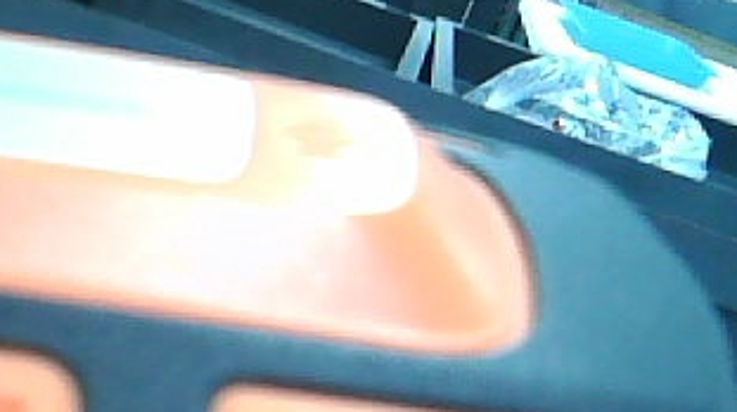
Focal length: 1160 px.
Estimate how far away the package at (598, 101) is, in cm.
137.2
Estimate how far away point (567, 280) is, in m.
0.070
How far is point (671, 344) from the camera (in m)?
0.067
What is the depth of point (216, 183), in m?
0.074
